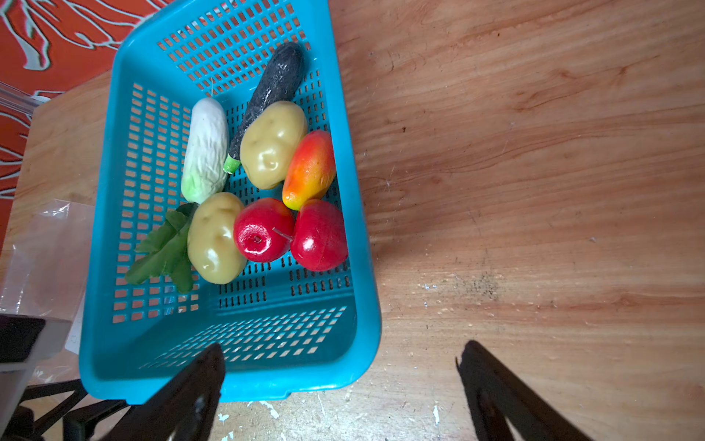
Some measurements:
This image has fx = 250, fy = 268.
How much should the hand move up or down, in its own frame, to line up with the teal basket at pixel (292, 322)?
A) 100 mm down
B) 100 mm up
A) 100 mm down
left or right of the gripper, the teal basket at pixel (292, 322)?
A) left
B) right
A) left
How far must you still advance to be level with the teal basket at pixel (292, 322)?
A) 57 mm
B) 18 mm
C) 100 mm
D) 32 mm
C) 100 mm
